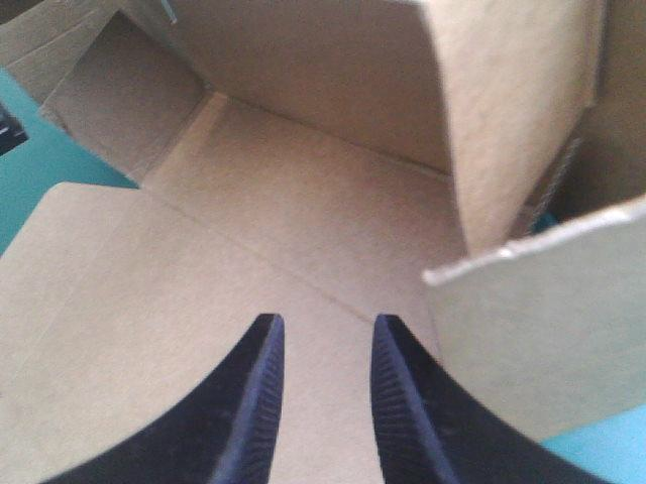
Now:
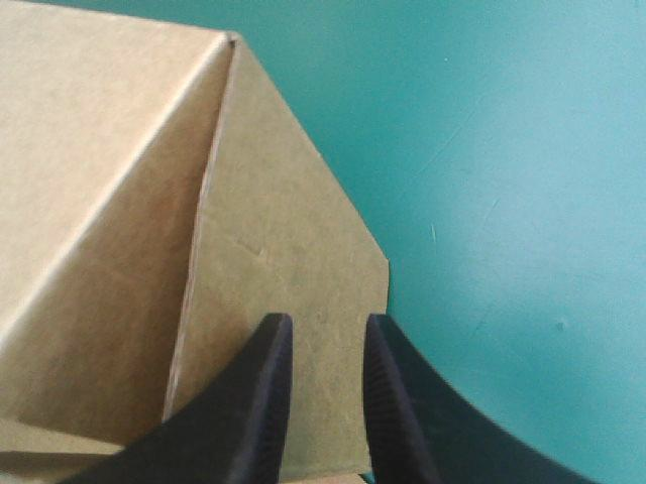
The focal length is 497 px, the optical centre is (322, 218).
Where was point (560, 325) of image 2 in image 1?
out of view
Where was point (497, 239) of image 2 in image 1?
out of view
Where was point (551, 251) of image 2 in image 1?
out of view
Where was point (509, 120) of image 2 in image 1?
out of view
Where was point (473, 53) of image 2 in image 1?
out of view
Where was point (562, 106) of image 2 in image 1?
out of view
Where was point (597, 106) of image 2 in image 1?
out of view
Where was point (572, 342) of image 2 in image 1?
out of view
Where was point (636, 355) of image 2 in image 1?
out of view
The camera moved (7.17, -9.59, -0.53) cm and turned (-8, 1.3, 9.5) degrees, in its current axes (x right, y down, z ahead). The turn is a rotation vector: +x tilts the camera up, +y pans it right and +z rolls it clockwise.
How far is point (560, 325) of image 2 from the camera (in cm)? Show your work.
Match in image 1: out of view, so can't triangulate
Depth by eye: about 23.7 cm
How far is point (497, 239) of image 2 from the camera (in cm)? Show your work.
Match in image 1: out of view, so can't triangulate
Depth by eye: about 25.6 cm
